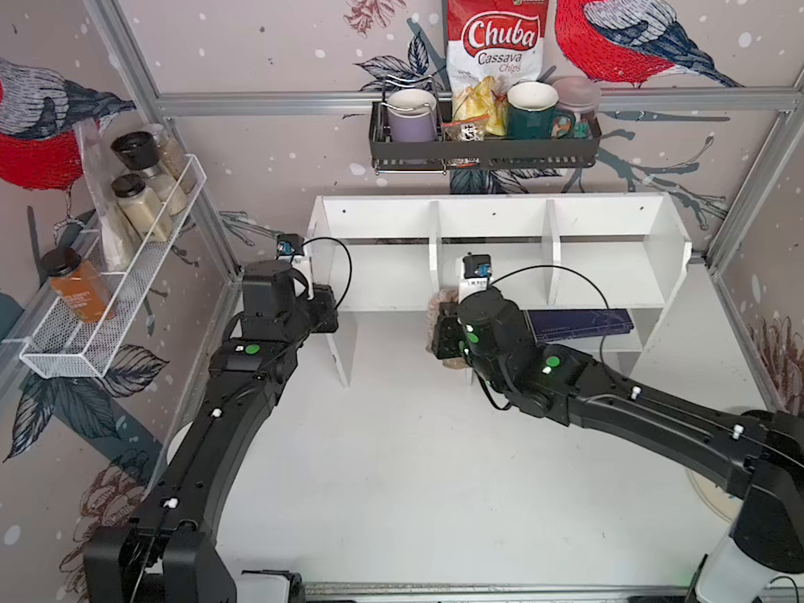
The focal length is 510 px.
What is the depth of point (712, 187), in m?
1.166
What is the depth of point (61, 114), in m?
0.752
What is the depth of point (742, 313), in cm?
118.8
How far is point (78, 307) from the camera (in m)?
0.686
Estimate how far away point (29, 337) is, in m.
0.644
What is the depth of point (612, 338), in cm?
92.6
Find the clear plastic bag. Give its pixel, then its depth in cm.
(119, 243), 71.6 cm
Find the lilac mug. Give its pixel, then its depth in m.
(412, 111), 0.808 m
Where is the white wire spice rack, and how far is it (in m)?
(72, 342), 0.698 m
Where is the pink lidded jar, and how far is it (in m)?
(579, 95), 0.860 m
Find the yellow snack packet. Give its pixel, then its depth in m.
(480, 108), 0.862 m
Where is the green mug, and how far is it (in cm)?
(532, 110), 81.1 cm
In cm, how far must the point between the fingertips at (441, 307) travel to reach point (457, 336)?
11.2
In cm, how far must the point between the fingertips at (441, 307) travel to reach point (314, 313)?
19.1
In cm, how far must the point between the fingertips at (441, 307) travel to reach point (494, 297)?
20.8
